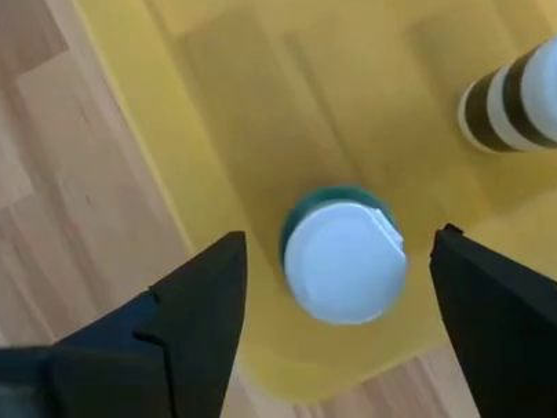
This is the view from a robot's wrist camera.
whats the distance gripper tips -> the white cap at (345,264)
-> 0.012 m.
